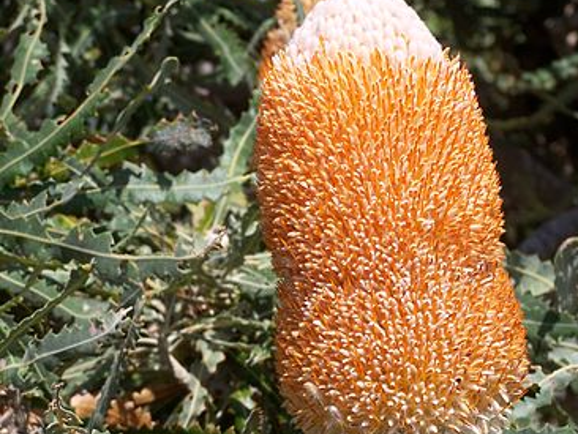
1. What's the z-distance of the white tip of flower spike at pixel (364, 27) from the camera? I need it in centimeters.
Approx. 62.2 centimeters.
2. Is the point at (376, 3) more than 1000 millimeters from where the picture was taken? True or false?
False.
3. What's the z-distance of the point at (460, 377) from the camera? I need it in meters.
Approx. 0.590 meters.
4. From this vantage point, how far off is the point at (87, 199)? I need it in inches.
Approx. 28.6 inches.
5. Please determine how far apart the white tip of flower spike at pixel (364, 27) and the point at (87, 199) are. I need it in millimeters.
Approx. 159 millimeters.
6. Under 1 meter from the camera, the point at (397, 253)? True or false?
True.
